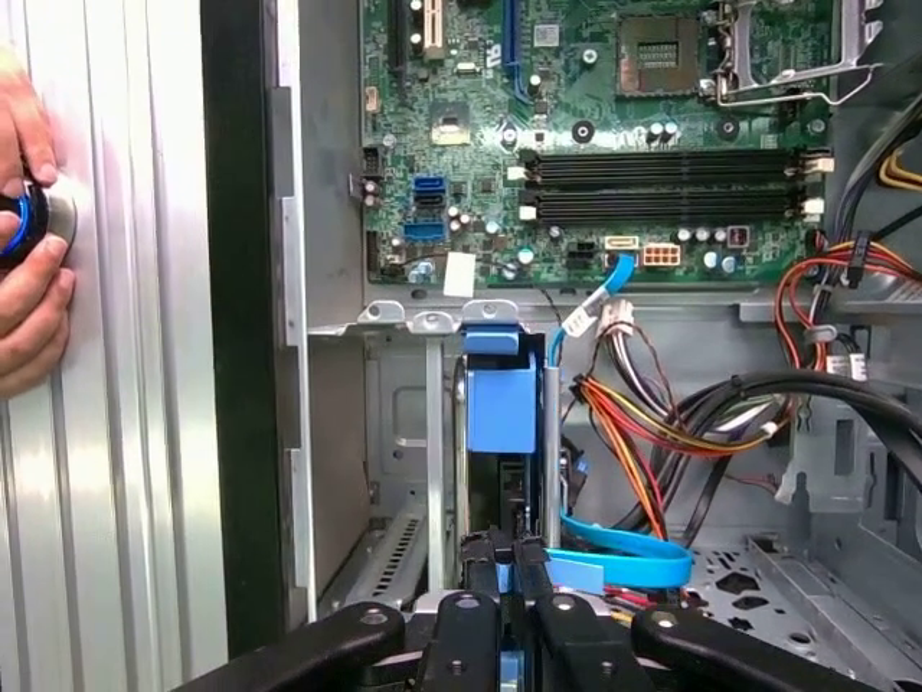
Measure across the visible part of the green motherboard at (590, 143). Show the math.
Physical size ~ 24.6 cm
Endpoints: (363, 143), (826, 143)
Size in pixels = 826 - 363 = 463 px
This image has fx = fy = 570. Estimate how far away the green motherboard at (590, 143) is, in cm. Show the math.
Distance = focal length * physical size / size in pixels = 570 * 24.6 / 463 = 30.3 cm
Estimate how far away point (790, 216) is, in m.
0.297
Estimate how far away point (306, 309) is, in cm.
17.4
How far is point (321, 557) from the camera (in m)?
0.245
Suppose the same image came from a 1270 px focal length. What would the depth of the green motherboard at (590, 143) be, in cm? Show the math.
Distance = focal length * physical size / size in pixels = 1270 * 24.6 / 463 = 67.5 cm
